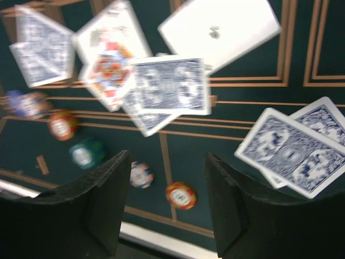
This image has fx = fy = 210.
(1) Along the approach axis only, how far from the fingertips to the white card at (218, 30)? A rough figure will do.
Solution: 11 centimetres
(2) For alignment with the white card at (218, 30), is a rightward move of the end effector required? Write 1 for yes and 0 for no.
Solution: 1
